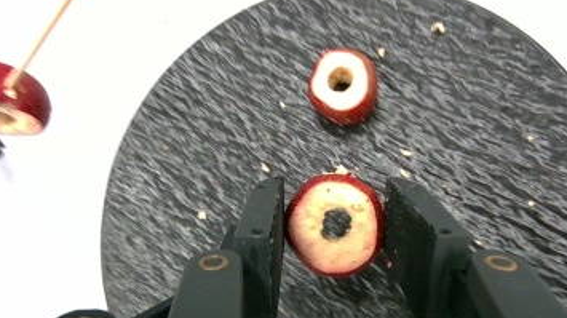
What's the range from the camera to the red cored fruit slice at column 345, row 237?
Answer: 8.6 cm
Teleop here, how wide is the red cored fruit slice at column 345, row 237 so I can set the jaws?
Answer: 2.4 cm
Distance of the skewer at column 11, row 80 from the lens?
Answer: 12.3 cm
